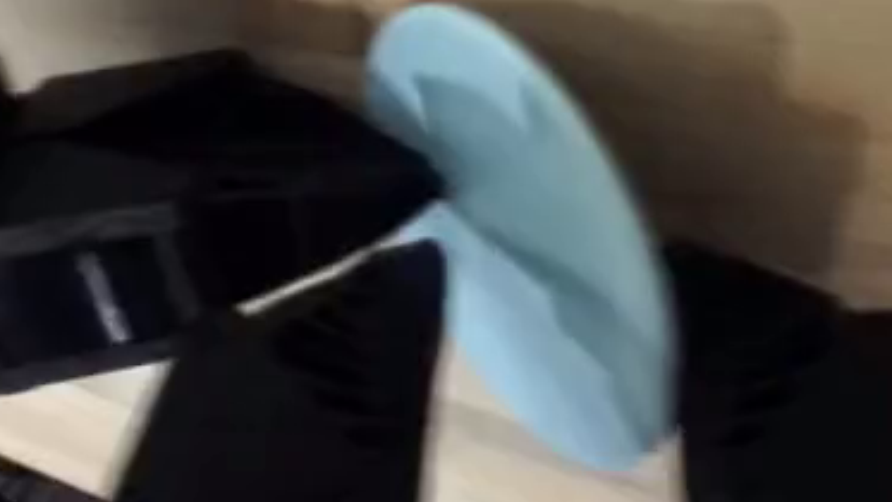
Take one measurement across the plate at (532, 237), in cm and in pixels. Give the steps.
Actual span: about 10.8 cm
Edges: (385, 21), (660, 444)
Span in the image = sqrt((660 - 385)^2 + (444 - 21)^2) = 505 px
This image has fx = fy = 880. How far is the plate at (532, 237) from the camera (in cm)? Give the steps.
Distance = focal length * actual span / span in the image = 880 * 10.8 / 505 = 18.8 cm
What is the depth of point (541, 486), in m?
0.315
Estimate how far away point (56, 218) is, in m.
0.165
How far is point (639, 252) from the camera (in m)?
0.174
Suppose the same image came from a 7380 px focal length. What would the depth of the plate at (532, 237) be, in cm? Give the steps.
Distance = focal length * actual span / span in the image = 7380 * 10.8 / 505 = 157.8 cm
